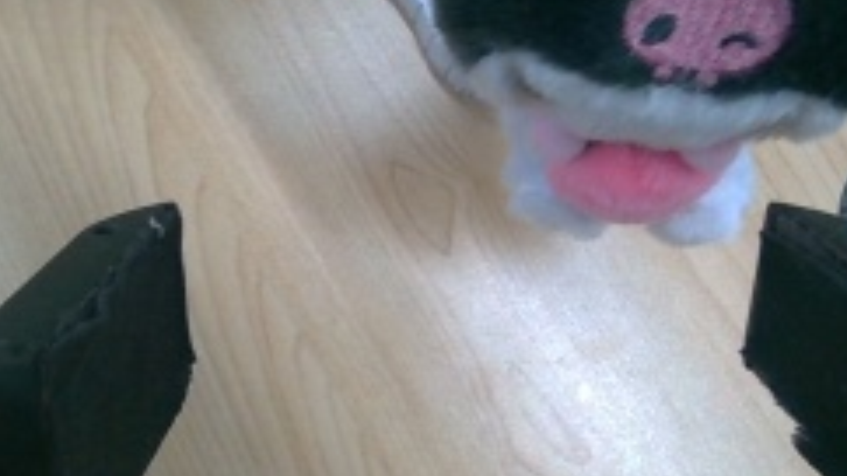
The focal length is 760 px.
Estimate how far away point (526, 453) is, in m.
0.222
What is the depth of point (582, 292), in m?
0.229
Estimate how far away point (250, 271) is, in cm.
22.1
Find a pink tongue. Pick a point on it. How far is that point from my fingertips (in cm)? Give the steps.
Where the fingertips would meet: at (460, 261), depth ≈ 11.2 cm
Pink tongue: at (631, 183), depth ≈ 13.3 cm
Forward = object depth - fingertip depth = 13.3 - 11.2 = 2.1 cm
Right of the fingertips ≈ 3.2 cm
Down from the fingertips ≈ -1.2 cm
Straight-line distance = √(forward² + right² + down²) = √(2.1² + 3.2² + (-1.2)²) = 4.0 cm
